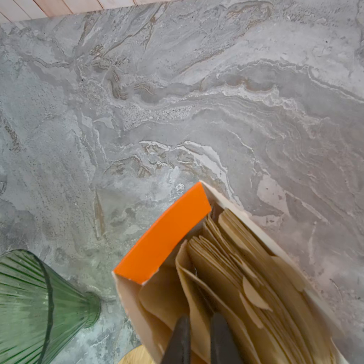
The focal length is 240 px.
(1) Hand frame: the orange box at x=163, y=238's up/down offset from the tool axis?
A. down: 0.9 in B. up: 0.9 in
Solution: B
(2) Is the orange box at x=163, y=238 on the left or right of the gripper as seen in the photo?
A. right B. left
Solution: B
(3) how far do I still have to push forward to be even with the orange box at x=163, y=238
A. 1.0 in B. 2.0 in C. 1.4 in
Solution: A
